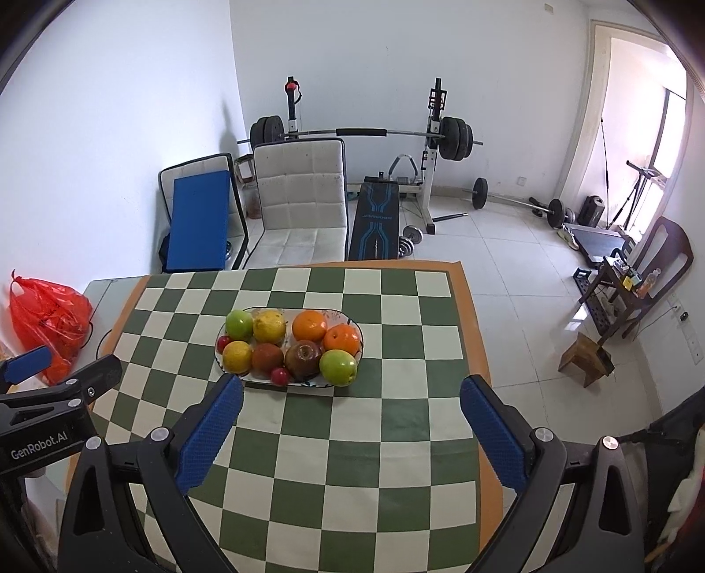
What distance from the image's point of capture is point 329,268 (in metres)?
0.631

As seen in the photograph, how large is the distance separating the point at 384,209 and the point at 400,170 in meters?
0.567

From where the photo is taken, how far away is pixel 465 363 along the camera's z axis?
18.37 inches

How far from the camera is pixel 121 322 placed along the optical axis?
534 millimetres

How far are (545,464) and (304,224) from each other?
49.80 inches

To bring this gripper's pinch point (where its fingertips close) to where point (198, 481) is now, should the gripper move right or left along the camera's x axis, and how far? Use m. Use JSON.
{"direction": "left", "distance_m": 0.050}

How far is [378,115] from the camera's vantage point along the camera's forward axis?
177.2cm

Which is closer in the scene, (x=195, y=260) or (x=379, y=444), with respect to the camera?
(x=379, y=444)

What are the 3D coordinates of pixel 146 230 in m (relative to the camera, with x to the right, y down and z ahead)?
(-0.944, -0.320, 0.970)

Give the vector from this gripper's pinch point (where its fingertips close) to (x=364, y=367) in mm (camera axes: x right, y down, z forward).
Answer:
(24, 84, 343)

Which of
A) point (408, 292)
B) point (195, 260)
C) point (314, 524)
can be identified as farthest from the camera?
point (195, 260)

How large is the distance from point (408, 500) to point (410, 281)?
1.462 feet

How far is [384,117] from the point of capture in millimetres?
1776

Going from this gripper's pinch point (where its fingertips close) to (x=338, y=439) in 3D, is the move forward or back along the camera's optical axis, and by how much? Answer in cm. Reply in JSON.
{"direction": "forward", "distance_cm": 26.0}

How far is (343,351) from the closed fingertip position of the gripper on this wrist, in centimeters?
28.7

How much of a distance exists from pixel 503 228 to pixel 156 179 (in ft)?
8.076

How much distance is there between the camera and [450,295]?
57.2 centimetres

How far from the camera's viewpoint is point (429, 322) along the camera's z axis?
52.9 centimetres

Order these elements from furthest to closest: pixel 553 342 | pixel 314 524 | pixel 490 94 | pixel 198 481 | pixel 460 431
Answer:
pixel 490 94
pixel 553 342
pixel 460 431
pixel 314 524
pixel 198 481

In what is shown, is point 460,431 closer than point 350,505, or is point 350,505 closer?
point 350,505

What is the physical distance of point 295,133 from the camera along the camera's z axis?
1.635 m

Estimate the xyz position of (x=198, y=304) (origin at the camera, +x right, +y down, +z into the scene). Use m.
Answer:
(-0.358, 0.012, 0.571)

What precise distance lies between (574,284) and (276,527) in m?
2.317

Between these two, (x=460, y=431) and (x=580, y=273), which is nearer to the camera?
(x=460, y=431)

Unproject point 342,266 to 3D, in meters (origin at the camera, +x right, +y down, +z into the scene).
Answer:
(-0.019, -0.076, 0.635)

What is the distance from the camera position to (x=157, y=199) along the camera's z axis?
1.014m

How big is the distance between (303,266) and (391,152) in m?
1.795
